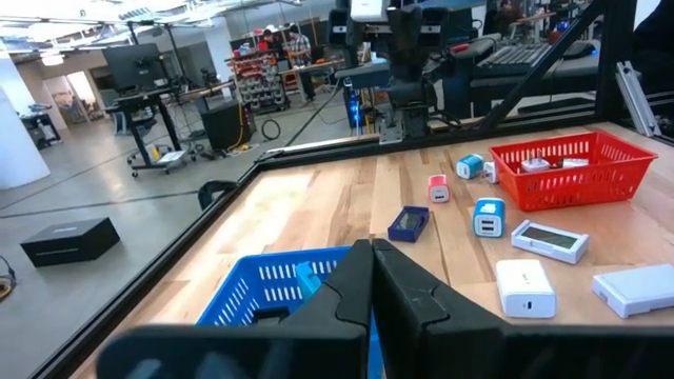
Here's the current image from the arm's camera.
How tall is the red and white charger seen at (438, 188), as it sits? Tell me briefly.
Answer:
It's 2.6 cm tall.
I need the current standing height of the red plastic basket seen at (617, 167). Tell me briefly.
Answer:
I'd say 5.5 cm.
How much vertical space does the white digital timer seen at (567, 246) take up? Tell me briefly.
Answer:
Its top is 1.8 cm up.
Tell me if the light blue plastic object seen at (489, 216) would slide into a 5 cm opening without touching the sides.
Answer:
yes
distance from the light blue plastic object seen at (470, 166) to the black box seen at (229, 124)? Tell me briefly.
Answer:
Approximately 407.4 cm.
